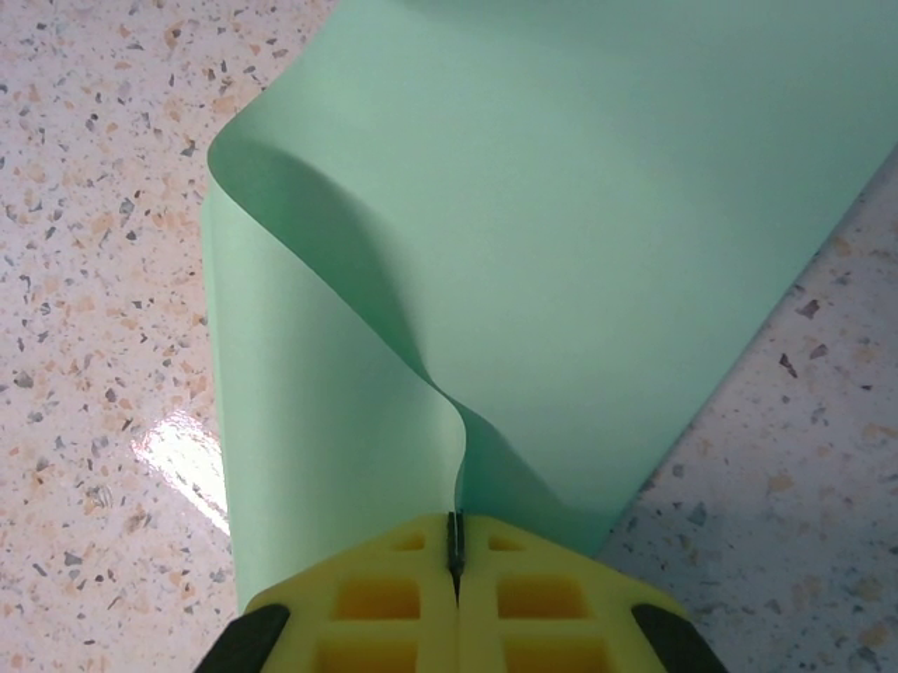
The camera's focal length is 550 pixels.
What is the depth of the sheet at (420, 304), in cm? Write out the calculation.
True size ≈ 10.3 cm
Opposite edges: (208, 304), (776, 304)
Size in pixels = 776 - 208 = 568 px
Distance from the camera = focal length · true size / size in pixels = 550 · 10.3 / 568 = 10.0 cm
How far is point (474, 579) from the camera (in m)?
0.07
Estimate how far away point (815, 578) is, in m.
0.09
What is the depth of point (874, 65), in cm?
9.2
